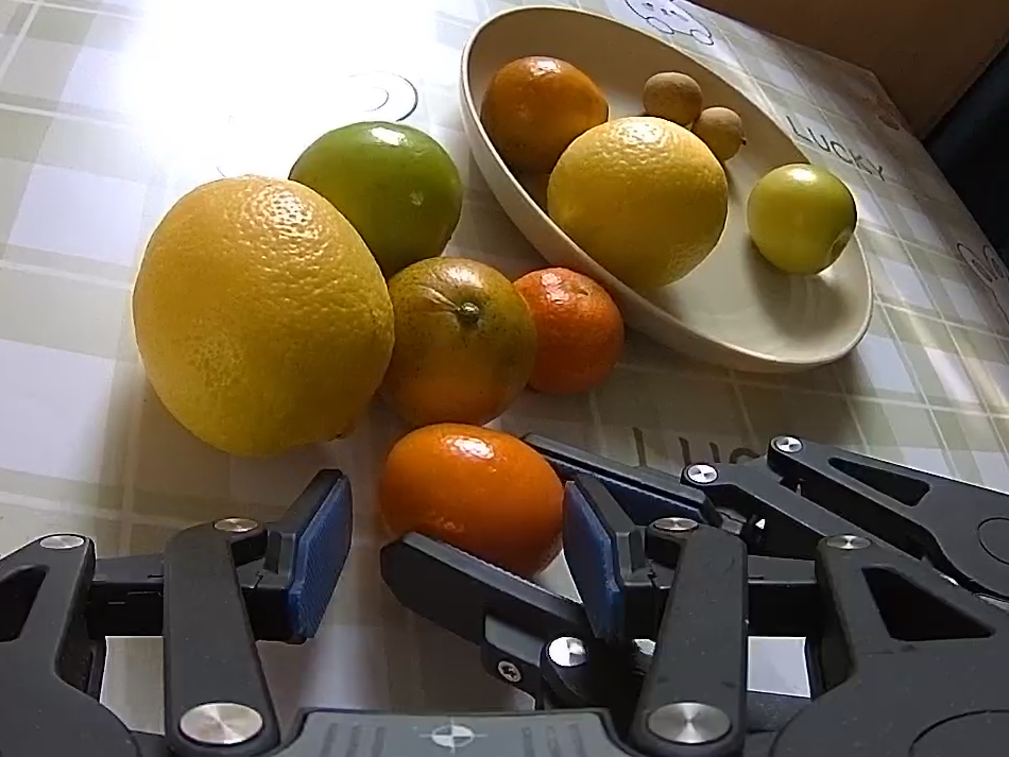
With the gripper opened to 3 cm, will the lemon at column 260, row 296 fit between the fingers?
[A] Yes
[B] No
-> B
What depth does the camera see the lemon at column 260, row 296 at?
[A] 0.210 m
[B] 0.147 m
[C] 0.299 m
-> B
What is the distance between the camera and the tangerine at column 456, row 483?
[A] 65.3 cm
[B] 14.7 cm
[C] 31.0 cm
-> B
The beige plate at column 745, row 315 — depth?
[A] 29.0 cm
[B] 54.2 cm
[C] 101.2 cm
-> A
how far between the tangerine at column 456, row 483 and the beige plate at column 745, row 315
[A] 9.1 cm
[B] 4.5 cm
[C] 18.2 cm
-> C
